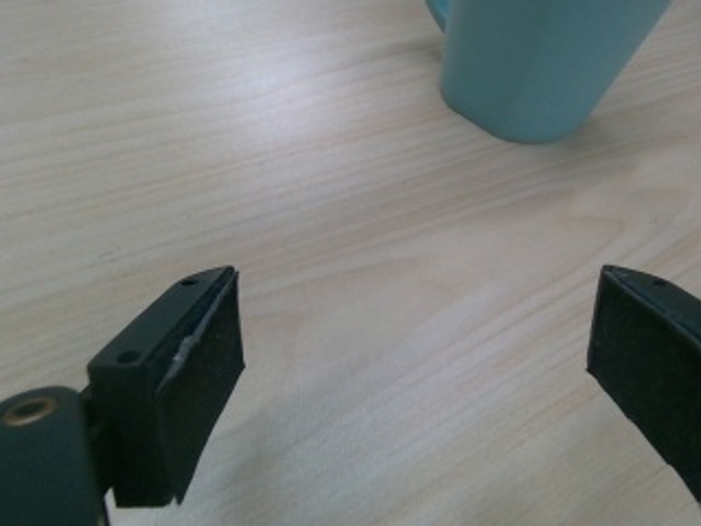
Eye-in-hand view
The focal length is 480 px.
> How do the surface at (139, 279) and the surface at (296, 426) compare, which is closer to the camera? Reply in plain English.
It's the surface at (296, 426).
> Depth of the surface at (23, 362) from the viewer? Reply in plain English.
About 13.7 centimetres from the camera.
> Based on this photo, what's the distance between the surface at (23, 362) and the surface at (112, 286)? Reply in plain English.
They're about 3.2 centimetres apart.
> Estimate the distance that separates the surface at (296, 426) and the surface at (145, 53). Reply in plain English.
Best guess: 18.8 centimetres.
